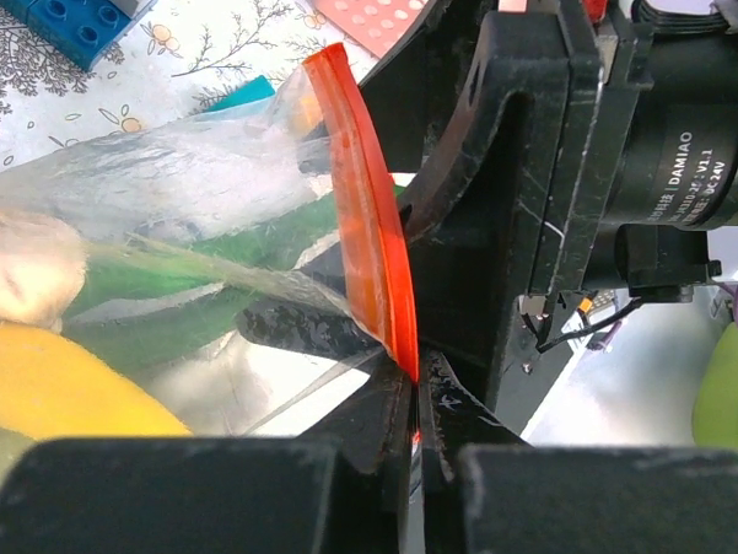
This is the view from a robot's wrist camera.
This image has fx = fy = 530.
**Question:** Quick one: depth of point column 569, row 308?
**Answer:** Approximately 513 mm.

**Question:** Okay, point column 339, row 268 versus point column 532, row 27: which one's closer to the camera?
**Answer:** Pretty sure it's point column 532, row 27.

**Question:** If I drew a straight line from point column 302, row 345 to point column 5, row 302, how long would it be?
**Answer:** About 126 mm, straight-line.

